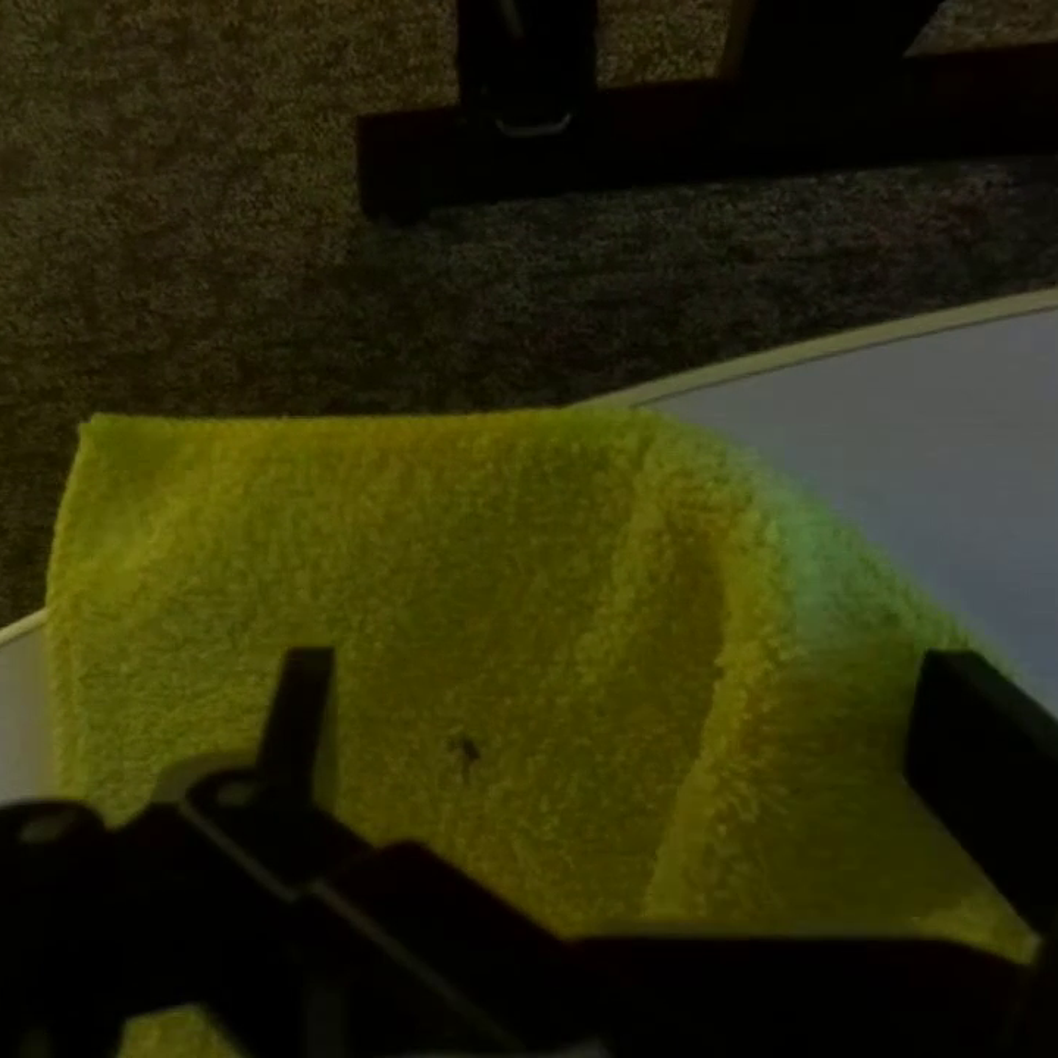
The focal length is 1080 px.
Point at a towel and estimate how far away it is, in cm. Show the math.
Location: (632, 641)
Edge pixels: (48, 641), (913, 689)
Size in pixels = sqrt((913 - 48)^2 + (689 - 641)^2) = 866 px
True size: about 14.8 cm
Depth = focal length * true size / size in pixels = 1080 * 14.8 / 866 = 18.5 cm
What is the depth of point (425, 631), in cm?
18.3
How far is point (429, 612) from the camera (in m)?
0.183
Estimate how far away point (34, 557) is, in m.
1.112
